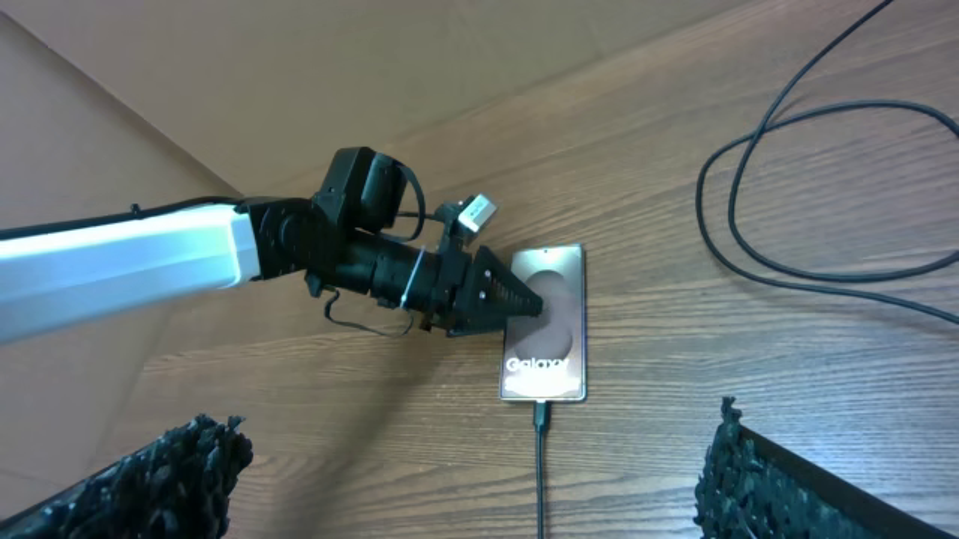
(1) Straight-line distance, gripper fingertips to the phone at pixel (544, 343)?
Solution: 0.382 m
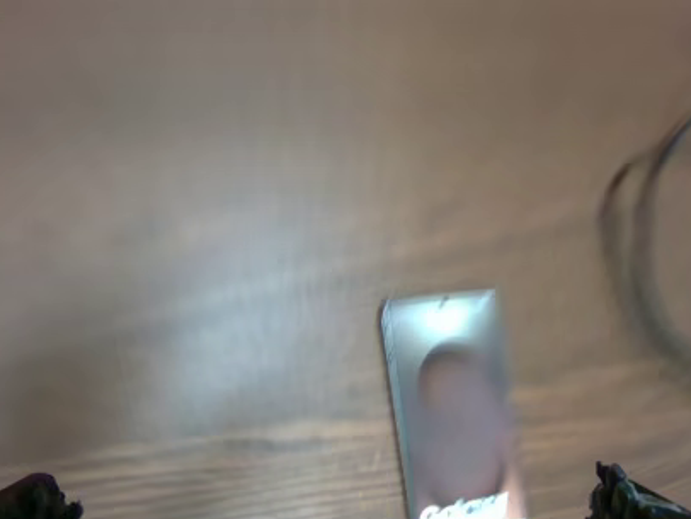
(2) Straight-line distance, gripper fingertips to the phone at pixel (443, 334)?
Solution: 0.260 m
